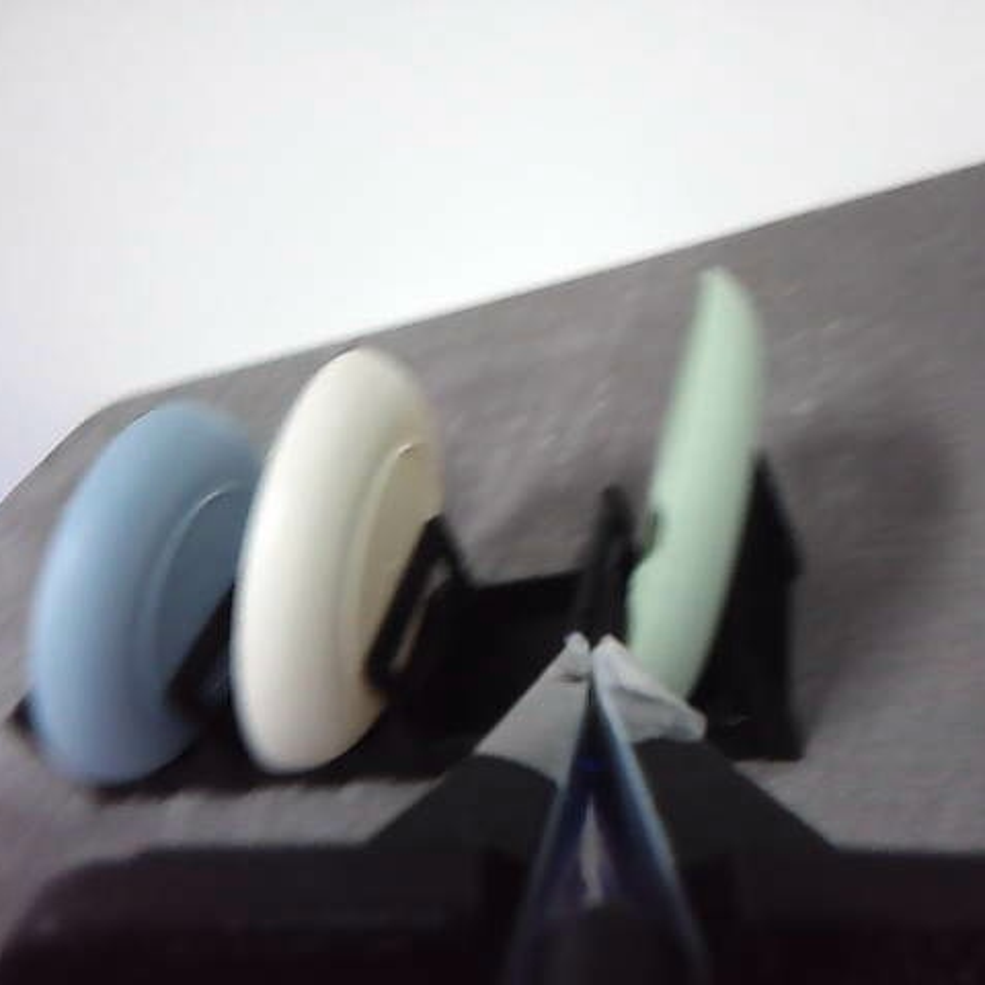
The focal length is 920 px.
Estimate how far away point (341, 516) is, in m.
0.364
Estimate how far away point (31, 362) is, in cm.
102.4
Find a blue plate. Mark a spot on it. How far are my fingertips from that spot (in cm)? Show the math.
Where the fingertips would meet: pixel (591, 668), depth ≈ 13.4 cm
Blue plate: pixel (140, 559), depth ≈ 41.5 cm
Ahead = object depth - fingertip depth = 41.5 - 13.4 = 28.1 cm
Right of the fingertips ≈ -20.2 cm
Down from the fingertips ≈ 0.5 cm
Straight-line distance = sqrt(ahead^2 + right^2 + down^2) = sqrt(28.1^2 + (-20.2)^2 + 0.5^2) = 34.6 cm
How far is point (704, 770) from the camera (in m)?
0.093
